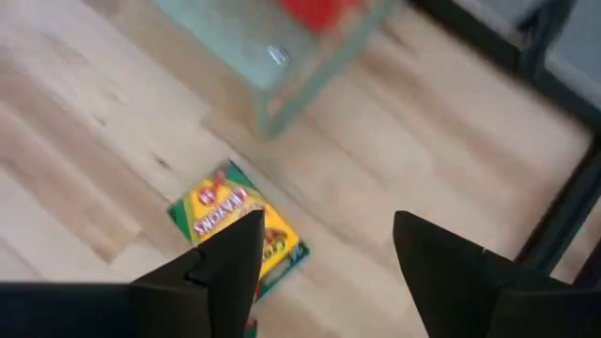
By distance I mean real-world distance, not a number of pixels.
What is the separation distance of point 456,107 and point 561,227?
0.156 metres

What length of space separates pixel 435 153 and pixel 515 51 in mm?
140

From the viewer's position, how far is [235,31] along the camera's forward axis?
175 millimetres

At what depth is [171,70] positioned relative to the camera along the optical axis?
0.316 m

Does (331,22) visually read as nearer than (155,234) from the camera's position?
Yes

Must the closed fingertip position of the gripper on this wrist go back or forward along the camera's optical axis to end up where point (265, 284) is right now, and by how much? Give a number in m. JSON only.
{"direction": "forward", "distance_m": 0.159}

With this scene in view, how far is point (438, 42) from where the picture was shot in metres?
0.330

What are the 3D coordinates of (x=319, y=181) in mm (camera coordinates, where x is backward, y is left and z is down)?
(-303, -19, 11)

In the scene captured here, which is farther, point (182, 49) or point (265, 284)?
point (182, 49)

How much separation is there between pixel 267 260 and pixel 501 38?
331 mm

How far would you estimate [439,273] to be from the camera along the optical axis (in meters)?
0.076

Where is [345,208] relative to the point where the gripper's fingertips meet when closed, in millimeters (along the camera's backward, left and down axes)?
(-191, -33, 19)

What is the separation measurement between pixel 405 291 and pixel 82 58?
1.319ft

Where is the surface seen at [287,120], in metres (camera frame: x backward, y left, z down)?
(-0.310, 0.013, -0.051)

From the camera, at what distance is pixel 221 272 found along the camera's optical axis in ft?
0.218

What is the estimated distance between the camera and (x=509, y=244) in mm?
300

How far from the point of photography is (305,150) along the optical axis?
307mm

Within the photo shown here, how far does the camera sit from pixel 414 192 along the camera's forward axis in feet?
0.997

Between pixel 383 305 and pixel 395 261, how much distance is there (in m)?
0.043

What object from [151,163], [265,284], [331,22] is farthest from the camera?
[151,163]

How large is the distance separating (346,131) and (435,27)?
15.6 centimetres

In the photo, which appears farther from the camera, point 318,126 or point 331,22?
point 318,126

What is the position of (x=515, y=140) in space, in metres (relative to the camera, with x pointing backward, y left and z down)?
(-0.316, -0.224, -0.032)

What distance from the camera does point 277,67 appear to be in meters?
0.172

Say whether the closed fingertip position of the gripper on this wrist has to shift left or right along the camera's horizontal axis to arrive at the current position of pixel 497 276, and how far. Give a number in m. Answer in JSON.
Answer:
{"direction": "right", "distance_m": 0.029}

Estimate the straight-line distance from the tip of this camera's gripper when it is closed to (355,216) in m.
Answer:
0.196

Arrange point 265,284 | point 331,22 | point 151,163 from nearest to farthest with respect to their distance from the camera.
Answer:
point 331,22 < point 265,284 < point 151,163
